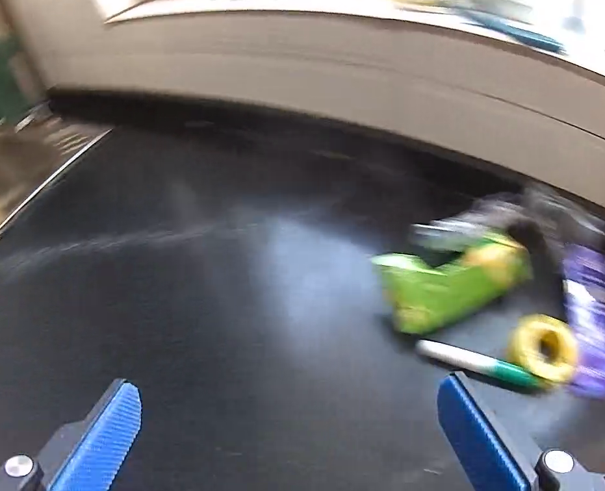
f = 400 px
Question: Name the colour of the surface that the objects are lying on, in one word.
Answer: Black

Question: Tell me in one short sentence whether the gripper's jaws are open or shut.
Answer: The gripper's jaws are open.

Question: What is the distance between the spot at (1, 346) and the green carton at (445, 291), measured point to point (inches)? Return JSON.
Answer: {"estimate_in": 16.9}

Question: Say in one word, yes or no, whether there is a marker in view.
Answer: Yes

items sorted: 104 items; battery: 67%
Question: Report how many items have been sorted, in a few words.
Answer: 104 items

